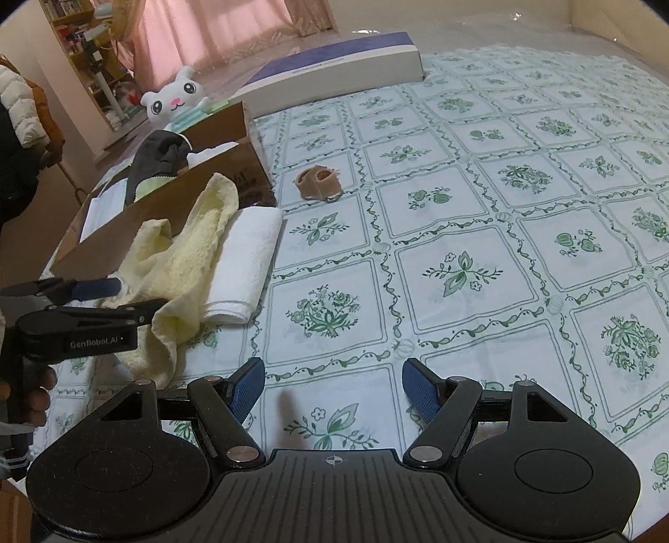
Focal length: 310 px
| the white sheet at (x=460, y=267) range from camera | 199 mm |
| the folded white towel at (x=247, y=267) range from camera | 237 mm |
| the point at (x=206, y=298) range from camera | 220 mm |
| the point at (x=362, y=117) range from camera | 385 mm |
